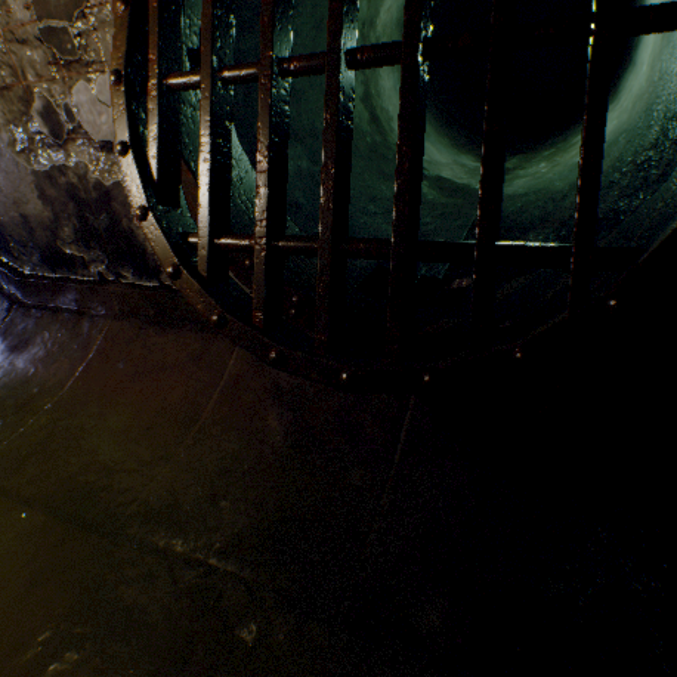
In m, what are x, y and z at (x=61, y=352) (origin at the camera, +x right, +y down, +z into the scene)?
(-2.18, 0.09, 3.77)

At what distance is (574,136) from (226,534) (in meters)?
5.51

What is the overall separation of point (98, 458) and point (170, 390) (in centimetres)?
57

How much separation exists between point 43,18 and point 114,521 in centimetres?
297

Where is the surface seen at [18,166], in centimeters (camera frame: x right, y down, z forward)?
(-247, -134, 357)

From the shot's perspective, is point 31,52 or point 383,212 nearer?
point 31,52

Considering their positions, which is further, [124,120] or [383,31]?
[383,31]

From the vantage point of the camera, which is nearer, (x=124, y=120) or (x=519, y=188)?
(x=124, y=120)

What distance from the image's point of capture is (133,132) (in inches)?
82.9

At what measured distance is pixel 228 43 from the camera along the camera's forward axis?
6.51 ft

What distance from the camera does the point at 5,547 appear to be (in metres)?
2.64

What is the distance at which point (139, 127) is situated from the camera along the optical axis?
7.01ft

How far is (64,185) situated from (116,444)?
6.50 ft

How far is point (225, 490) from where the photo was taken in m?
2.59

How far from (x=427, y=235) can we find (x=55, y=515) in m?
3.06

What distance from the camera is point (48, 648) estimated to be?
217 centimetres

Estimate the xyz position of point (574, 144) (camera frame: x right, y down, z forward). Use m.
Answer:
(2.57, -2.13, 4.96)

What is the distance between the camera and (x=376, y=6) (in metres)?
4.51

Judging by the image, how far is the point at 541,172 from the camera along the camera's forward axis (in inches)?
185

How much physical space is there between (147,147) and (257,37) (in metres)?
1.44

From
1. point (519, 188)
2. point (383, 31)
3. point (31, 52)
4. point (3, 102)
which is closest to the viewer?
point (31, 52)

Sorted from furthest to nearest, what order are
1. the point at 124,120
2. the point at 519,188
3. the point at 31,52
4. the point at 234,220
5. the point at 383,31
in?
the point at 383,31
the point at 519,188
the point at 31,52
the point at 234,220
the point at 124,120

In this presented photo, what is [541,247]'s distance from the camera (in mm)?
1541
